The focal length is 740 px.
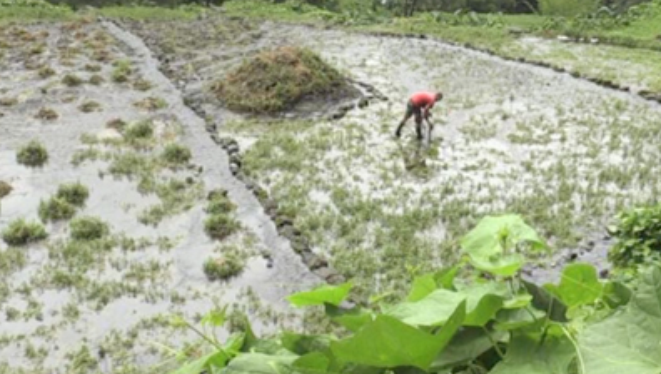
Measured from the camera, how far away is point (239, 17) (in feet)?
68.1

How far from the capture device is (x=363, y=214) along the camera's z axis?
823 centimetres

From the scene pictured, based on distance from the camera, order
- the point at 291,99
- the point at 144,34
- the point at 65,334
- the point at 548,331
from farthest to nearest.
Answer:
1. the point at 144,34
2. the point at 291,99
3. the point at 65,334
4. the point at 548,331

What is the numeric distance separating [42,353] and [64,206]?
2.95 m

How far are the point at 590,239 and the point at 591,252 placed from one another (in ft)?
0.99

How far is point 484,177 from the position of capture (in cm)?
929

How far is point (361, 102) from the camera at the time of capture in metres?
12.7

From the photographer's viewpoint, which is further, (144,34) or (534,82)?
(144,34)

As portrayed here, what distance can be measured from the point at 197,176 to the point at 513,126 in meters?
4.99

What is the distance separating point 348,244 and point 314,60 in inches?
259

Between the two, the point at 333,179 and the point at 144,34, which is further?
the point at 144,34

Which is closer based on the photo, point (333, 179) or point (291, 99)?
point (333, 179)

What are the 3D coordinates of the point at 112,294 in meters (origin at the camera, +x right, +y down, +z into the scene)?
(-1.96, 0.97, 6.73)

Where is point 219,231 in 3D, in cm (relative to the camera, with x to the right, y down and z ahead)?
(-118, 48, 793)

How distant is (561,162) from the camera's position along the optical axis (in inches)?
381

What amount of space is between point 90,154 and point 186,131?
1542mm

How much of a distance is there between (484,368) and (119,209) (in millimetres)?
8104

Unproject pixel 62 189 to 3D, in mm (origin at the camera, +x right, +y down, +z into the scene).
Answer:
(-3180, 36, 8966)

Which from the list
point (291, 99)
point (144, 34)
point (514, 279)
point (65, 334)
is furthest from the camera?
point (144, 34)

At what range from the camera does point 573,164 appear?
31.5 ft

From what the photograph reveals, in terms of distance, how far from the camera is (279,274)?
23.2ft

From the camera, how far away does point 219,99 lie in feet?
42.0

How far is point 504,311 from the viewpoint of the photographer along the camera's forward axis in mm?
987
